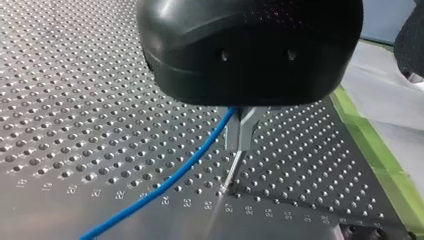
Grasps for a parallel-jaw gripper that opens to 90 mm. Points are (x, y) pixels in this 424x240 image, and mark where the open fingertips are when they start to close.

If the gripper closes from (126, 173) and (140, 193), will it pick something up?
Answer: No

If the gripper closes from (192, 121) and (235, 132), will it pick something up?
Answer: No

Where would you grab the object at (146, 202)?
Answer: [[159, 179], [181, 199]]

